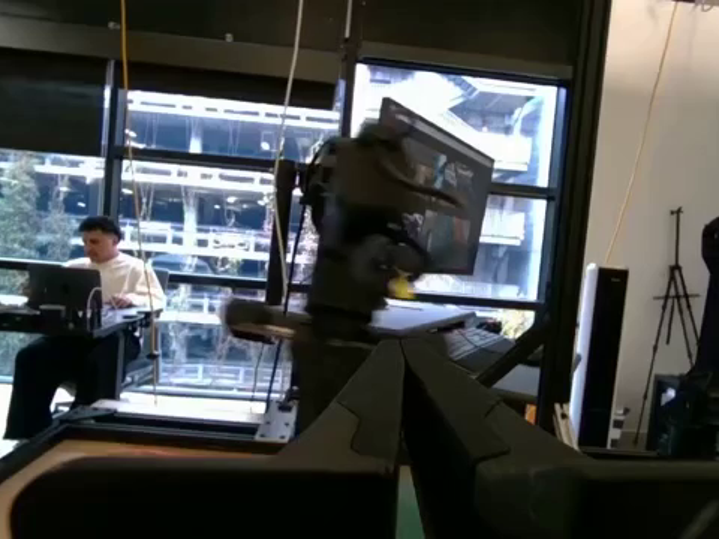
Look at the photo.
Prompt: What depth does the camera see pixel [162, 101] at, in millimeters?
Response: It's 3042 mm away.

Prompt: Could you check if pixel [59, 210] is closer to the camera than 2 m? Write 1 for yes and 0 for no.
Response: 0

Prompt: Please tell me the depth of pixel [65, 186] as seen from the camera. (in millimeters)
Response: It's roughly 2996 mm from the lens.

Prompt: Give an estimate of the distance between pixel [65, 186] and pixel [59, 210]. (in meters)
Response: About 0.156 m.

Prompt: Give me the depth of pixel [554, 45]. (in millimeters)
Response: Close to 3256 mm.

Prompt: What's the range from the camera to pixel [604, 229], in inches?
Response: It's roughly 122.5 in from the lens.

